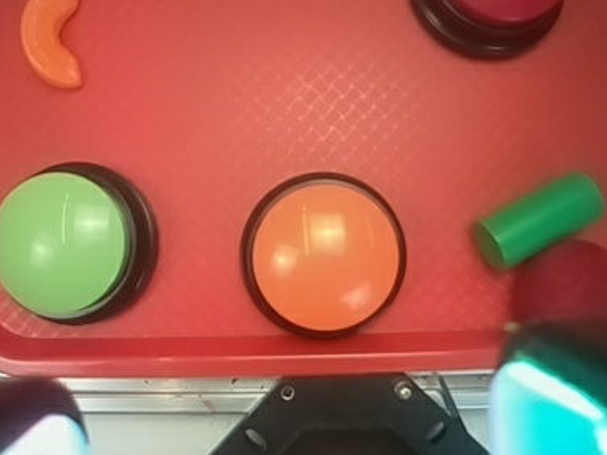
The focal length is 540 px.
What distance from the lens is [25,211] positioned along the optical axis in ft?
0.836

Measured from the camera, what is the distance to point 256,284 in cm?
26.5

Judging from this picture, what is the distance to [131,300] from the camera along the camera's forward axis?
0.933 ft

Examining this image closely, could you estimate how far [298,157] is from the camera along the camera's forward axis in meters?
0.297

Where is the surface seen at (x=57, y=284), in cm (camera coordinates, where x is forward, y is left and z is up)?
(25.5, 11.9, -2.8)

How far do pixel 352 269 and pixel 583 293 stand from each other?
114mm

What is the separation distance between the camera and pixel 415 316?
0.294m

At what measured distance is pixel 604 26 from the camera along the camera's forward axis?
308 millimetres

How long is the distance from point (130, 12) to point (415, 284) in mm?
223

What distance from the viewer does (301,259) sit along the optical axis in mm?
259

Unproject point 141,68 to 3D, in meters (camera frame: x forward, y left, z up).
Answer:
(0.297, 0.091, 0.090)

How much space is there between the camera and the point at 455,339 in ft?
0.947

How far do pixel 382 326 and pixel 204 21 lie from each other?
19.8 centimetres

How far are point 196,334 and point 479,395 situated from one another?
158 mm

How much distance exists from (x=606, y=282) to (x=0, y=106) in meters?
0.337

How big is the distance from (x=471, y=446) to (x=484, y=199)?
131 millimetres

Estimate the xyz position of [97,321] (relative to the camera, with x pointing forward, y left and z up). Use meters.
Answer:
(0.286, 0.111, -0.051)

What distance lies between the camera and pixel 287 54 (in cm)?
30.0
